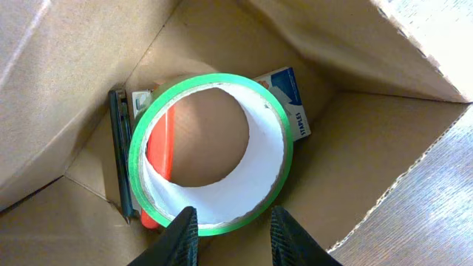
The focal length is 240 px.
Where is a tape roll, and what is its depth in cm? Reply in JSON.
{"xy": [230, 200], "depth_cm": 15.9}
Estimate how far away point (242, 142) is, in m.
0.186
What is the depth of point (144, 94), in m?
0.158
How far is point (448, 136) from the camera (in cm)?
19.9
